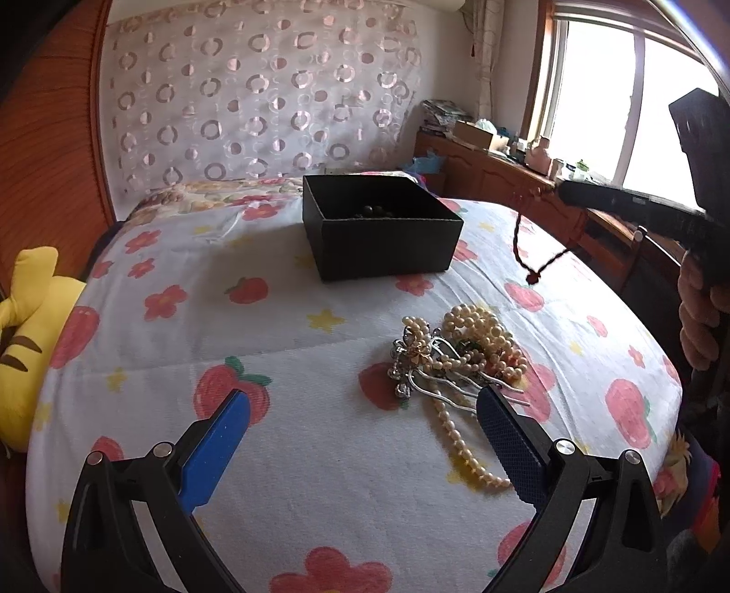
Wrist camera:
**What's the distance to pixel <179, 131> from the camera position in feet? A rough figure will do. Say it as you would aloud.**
Four feet

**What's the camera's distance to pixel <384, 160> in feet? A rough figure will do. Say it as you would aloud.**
Seven feet

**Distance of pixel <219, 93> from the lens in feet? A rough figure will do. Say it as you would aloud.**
Four feet

